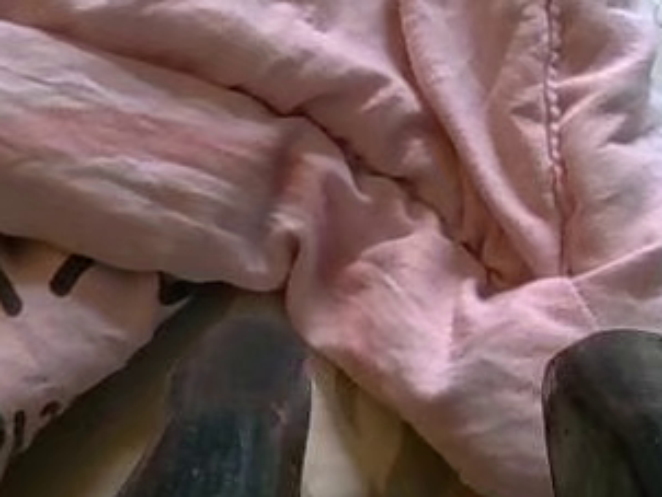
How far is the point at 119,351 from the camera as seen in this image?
0.190 meters

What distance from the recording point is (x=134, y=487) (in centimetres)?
6.8

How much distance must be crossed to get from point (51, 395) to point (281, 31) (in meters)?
0.091

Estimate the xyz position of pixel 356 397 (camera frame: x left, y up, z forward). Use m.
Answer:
(-0.006, -0.035, 0.202)

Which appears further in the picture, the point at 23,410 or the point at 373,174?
the point at 373,174

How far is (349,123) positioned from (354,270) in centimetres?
3.3

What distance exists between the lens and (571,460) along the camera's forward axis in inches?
3.53

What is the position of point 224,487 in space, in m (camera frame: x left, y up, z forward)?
(0.008, -0.018, 0.065)

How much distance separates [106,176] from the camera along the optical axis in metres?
0.181

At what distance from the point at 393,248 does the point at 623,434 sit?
0.129 metres

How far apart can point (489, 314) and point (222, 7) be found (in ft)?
0.285

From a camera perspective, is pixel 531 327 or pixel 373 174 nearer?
pixel 531 327

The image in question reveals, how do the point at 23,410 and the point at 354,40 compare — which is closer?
the point at 23,410

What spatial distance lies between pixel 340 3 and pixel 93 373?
100 mm

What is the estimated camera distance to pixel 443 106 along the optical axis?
202 mm

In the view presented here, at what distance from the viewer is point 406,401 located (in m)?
0.187

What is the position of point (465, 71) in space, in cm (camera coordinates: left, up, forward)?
(-3.1, 4.0, 20.5)

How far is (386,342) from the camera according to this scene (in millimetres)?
192

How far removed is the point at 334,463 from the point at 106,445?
52mm

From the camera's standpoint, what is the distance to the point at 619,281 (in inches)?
7.18

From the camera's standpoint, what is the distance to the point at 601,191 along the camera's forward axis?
19.0 cm
